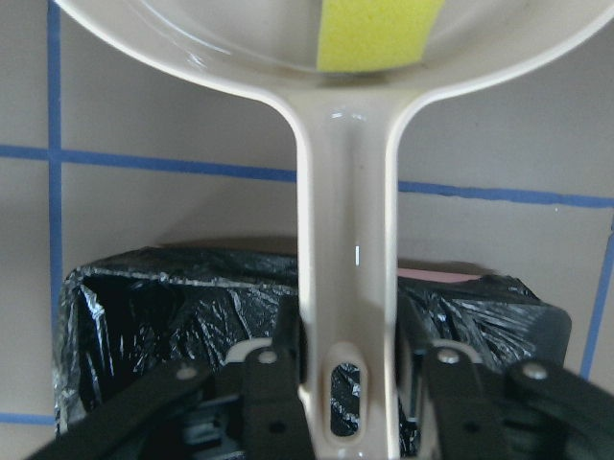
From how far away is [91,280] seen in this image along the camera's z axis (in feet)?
1.012

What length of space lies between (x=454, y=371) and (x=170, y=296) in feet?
0.829

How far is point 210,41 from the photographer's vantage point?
171 millimetres

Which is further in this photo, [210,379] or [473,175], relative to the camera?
[473,175]

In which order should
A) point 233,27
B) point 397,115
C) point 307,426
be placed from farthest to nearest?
point 233,27
point 397,115
point 307,426

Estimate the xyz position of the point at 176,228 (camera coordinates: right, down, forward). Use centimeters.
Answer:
(-11.5, 0.0, 37.8)

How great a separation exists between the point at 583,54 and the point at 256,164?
0.980 feet

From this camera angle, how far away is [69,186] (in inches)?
14.64

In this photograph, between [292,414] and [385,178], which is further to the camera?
[385,178]

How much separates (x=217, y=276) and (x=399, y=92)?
22.0 centimetres

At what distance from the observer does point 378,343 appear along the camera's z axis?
14.0 centimetres

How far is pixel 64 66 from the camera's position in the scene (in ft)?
1.189

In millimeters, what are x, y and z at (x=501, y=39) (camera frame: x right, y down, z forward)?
(67, -67, 156)

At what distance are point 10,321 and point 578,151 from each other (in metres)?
0.515

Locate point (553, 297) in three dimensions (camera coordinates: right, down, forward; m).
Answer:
(0.218, 0.062, 0.399)

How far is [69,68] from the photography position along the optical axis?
1.190 feet

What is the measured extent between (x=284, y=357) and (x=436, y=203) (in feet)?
1.004

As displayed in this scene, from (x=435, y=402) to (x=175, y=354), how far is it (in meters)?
0.271

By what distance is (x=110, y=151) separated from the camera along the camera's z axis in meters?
0.371

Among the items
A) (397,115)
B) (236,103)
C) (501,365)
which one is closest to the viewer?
(397,115)

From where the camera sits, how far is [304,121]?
0.138 m

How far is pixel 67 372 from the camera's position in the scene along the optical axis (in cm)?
31.4

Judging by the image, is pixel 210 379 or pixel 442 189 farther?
pixel 442 189
